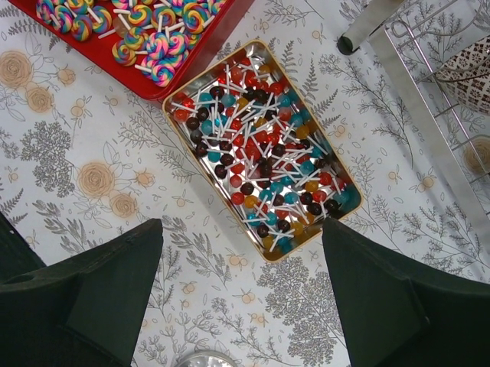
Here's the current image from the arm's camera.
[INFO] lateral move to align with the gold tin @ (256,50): right by 0.4 inches
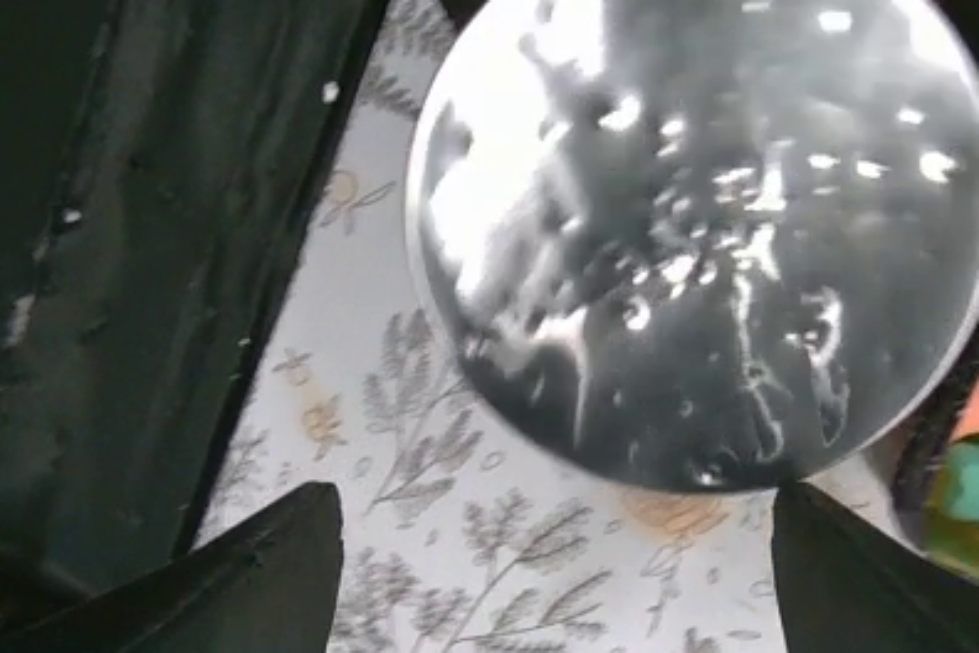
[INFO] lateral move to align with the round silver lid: right by 0.8 inches
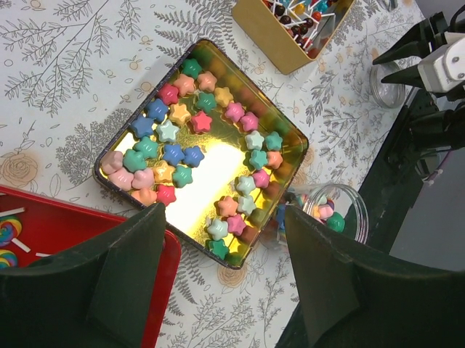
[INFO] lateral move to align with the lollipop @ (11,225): left by 6.9 inches
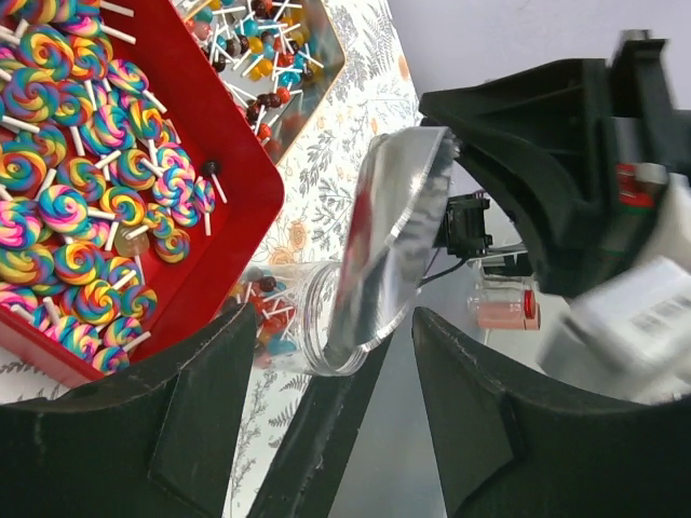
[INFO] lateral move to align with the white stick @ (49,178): left by 6.1 inches
